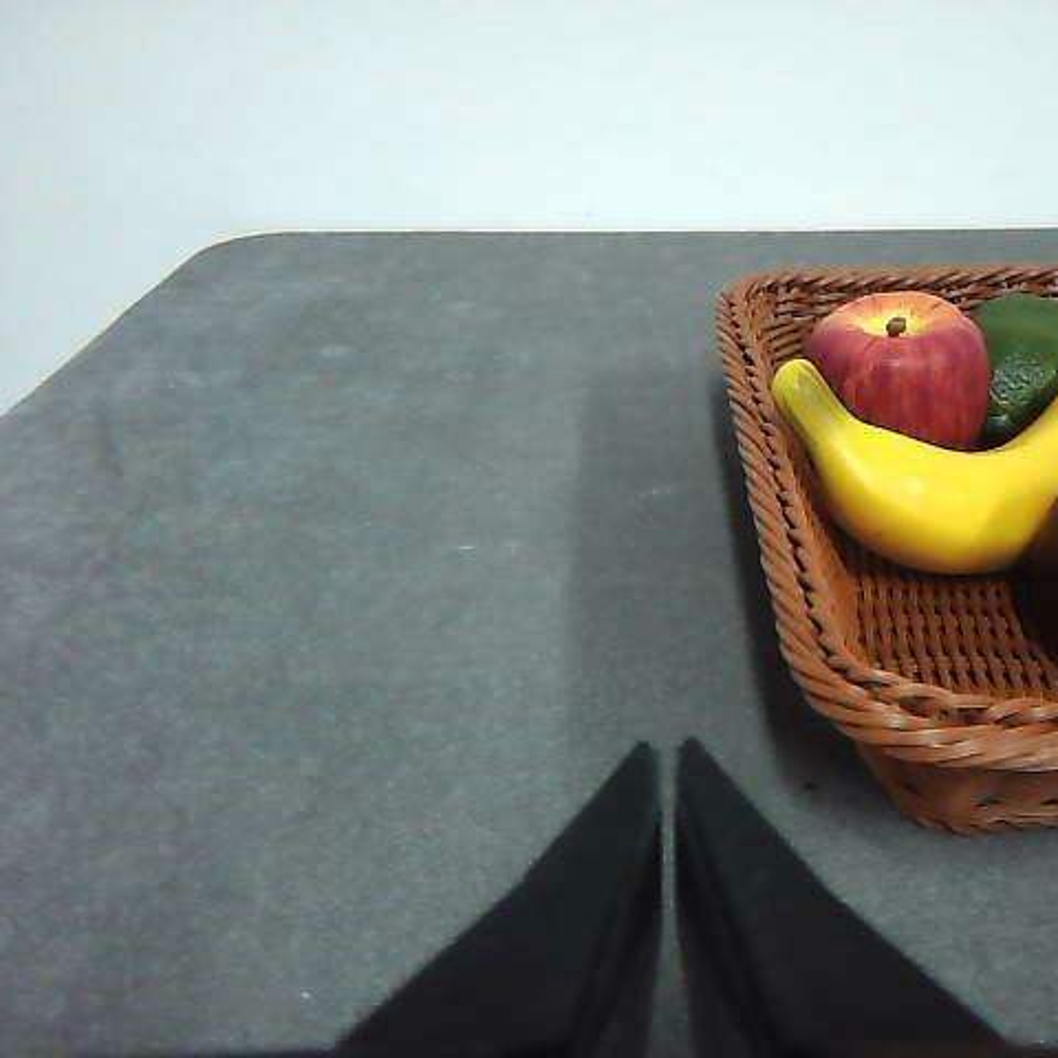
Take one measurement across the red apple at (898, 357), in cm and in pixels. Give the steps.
Real size ≈ 6.5 cm
Opposite edges: (813, 330), (989, 387)
Size in the image = sqrt((989 - 813)^2 + (387 - 330)^2) = 185 px
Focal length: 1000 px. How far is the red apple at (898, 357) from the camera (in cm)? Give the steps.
Distance = focal length * real size / size in the image = 1000 * 6.5 / 185 = 35.1 cm
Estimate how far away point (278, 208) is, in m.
0.674
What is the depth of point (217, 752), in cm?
28.0
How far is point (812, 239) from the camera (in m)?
0.687
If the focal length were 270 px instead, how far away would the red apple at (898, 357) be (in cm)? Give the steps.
Distance = focal length * real size / size in the image = 270 * 6.5 / 185 = 9.5 cm
